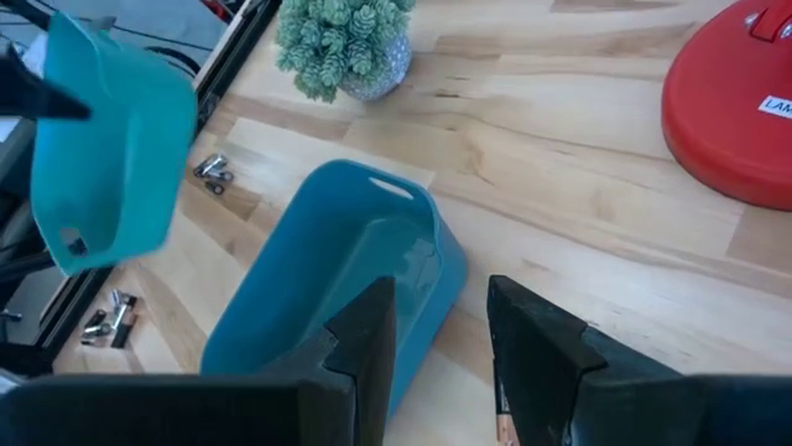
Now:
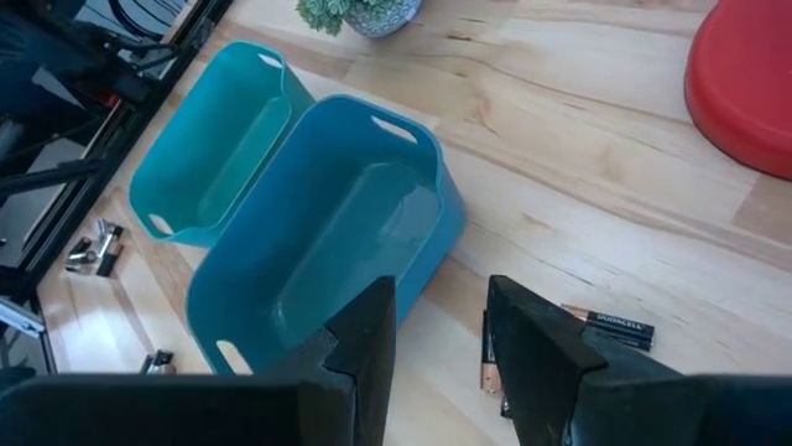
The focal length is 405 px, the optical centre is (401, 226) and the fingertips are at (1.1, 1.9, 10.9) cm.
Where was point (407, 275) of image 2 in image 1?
[417, 325]
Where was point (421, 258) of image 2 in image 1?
[428, 310]
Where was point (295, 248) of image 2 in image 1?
[304, 306]
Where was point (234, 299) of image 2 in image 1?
[247, 362]
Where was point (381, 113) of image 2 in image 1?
[378, 174]
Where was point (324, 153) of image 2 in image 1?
[327, 214]
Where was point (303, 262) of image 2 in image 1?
[313, 319]
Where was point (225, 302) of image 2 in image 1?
[239, 367]
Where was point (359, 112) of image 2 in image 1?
[357, 174]
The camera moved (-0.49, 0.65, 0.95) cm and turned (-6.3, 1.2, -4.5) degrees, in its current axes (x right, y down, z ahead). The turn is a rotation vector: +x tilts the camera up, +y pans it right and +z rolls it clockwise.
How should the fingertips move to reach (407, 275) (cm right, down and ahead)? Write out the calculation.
Match in image 1: (417, 325)
Lens distortion: small
With the camera's turn undone = (417, 325) rotated by (6.3, -1.2, 4.5) degrees = (402, 279)
Disparity in x = 402 - 407 = -5 px, too small to triangulate
Estimated depth ≈ 25.4 cm
Right of the camera = (x - centre x) · depth / focal length = (407 - 401) · 25.4 / 405 = 0.4 cm
Down from the camera = (y - centre y) · depth / focal length = (275 - 226) · 25.4 / 405 = 3.1 cm
From the fingertips = (right, down, depth) - fingertips = (0.4, 3.1, 25.4) - (1.1, 1.9, 10.9) = (-0.7, 1.2, 14.5) cm
Between the fingers? no
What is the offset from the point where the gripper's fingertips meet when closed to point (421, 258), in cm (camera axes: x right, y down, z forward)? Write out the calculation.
Match in image 1: (428, 310)
Lens distortion: small
With the camera's turn undone = (428, 310) rotated by (6.3, -1.2, 4.5) degrees = (414, 266)
Disparity in y = 266 - 258 = 8 px, too small to triangulate
Estimated depth ≈ 25.7 cm
Right of the camera = (x - centre x) · depth / focal length = (421 - 401) · 25.7 / 405 = 1.3 cm
Down from the camera = (y - centre y) · depth / focal length = (258 - 226) · 25.7 / 405 = 2.0 cm
From the fingertips = (right, down, depth) - fingertips = (1.3, 2.0, 25.7) - (1.1, 1.9, 10.9) = (0.2, 0.1, 14.8) cm
Between the fingers? no
